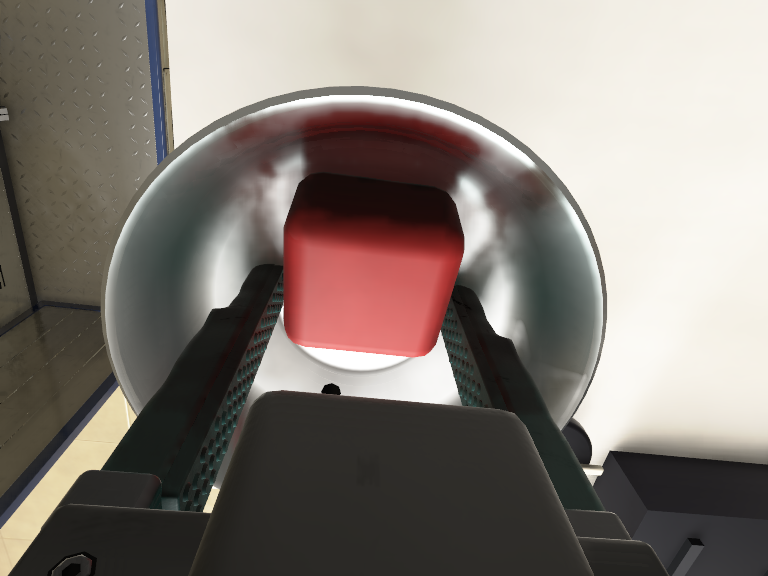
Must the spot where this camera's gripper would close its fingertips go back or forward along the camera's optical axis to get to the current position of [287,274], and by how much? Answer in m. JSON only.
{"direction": "back", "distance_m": 0.045}

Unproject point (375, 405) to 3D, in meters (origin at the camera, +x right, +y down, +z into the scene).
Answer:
(-0.001, 0.013, 0.049)

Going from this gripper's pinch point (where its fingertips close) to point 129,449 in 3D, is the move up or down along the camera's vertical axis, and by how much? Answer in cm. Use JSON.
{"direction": "down", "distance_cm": 2.6}

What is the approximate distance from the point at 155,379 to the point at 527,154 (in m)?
0.132

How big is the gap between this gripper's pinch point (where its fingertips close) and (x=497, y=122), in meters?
0.211

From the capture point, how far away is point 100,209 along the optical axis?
3.384 feet

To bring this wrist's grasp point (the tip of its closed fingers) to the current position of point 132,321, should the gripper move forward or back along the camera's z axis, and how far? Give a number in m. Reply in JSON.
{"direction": "back", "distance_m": 0.035}

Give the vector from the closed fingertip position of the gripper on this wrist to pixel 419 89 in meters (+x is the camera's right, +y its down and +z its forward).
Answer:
(0.032, -0.140, 0.138)

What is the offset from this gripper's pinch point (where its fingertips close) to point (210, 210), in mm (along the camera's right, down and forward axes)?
(-47, -27, -29)

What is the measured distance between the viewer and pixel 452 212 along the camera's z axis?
125 mm

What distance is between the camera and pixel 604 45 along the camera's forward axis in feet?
0.977

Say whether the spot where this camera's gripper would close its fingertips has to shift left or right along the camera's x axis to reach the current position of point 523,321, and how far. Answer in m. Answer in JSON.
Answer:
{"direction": "right", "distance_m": 0.058}

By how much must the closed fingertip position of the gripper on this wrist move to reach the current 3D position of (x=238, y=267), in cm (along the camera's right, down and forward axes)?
(-4.4, -1.0, -1.2)

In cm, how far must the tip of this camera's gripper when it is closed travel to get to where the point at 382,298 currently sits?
4.5

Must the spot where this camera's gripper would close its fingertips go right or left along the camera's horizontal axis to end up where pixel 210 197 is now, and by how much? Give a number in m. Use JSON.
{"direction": "left", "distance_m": 0.045}

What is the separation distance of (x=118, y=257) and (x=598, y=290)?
133mm

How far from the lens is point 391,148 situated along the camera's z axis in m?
0.136

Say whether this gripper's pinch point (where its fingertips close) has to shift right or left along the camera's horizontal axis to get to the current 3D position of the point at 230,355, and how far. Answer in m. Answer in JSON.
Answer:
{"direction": "left", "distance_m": 0.030}

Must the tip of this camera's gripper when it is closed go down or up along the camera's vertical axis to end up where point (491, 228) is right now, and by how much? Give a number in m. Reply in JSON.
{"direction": "up", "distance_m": 0.023}

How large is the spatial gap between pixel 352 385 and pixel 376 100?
0.116 metres
